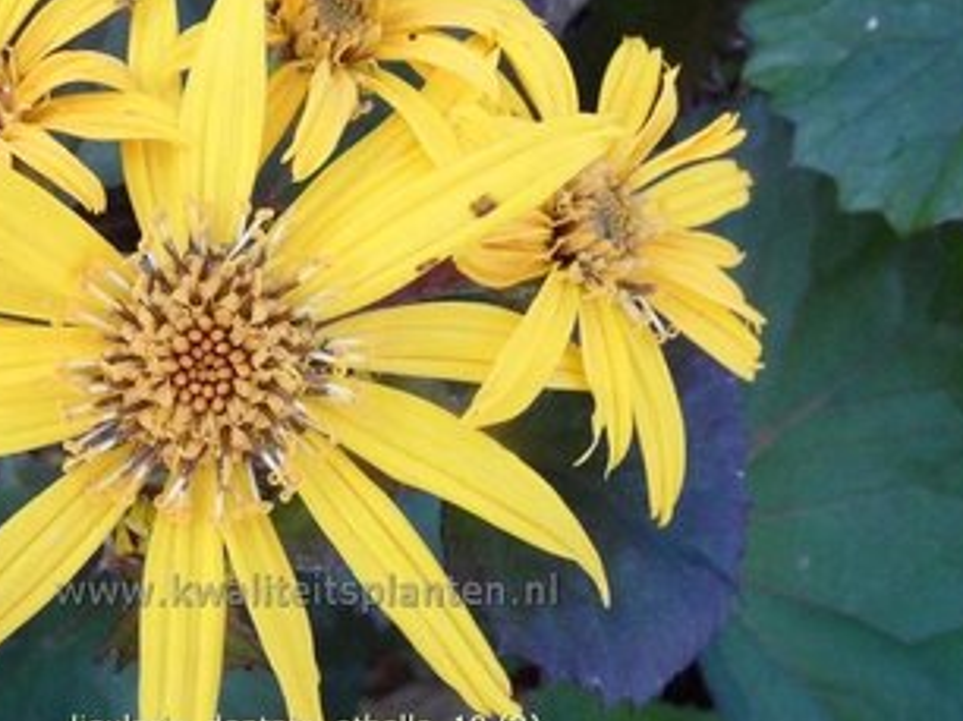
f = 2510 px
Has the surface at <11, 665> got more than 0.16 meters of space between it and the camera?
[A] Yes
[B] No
A

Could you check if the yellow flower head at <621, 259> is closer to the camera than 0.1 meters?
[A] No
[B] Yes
A

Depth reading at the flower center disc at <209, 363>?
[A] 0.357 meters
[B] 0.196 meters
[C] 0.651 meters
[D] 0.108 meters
B

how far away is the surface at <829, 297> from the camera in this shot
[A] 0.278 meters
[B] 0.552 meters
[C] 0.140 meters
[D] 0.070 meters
A

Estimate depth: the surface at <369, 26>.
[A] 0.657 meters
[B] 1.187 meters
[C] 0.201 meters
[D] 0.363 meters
C

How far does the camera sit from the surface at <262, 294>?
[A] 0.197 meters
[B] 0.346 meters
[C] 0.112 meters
A

